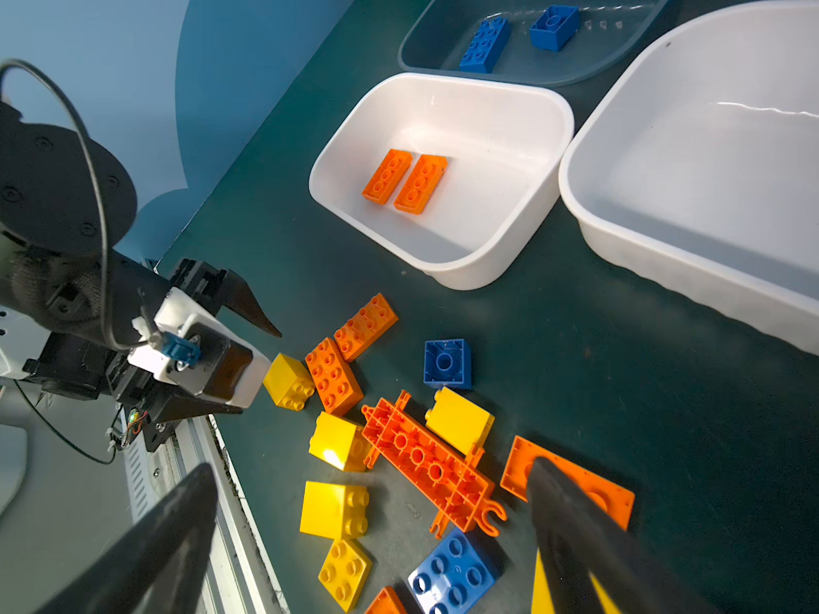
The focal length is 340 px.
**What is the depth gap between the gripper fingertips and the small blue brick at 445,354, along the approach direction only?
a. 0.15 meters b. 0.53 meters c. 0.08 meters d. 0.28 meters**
a

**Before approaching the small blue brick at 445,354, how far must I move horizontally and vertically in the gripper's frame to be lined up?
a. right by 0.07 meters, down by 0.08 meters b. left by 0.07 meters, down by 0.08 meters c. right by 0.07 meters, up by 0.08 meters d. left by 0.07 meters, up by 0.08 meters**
a

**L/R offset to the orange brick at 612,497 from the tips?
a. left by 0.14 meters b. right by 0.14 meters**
b

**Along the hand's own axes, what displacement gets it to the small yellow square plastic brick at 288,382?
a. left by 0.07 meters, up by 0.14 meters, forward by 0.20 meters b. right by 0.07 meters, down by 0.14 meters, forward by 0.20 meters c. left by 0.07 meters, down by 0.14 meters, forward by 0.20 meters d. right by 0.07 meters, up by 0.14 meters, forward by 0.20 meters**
c

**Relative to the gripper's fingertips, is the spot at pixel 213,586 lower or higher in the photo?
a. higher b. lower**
b

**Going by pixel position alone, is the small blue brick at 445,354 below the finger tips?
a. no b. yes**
a

